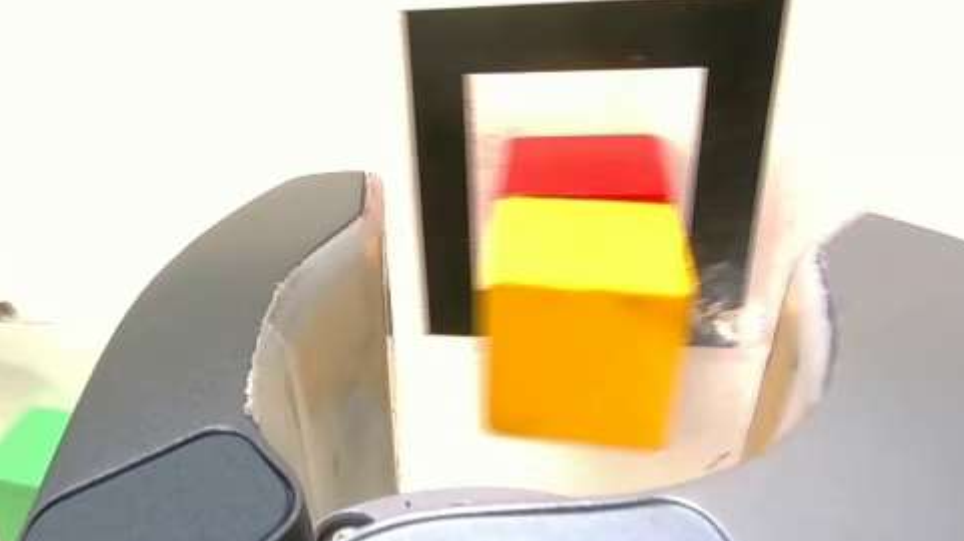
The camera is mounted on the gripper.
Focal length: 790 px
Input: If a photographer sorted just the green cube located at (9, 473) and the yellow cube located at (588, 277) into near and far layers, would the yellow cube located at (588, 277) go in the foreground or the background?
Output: The foreground.
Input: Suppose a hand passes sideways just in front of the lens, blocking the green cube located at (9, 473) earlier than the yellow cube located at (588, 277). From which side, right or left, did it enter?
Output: Left.
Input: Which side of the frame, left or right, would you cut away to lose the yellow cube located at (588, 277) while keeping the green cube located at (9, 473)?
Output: Right.
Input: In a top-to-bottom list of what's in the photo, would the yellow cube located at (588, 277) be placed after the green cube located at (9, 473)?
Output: No.
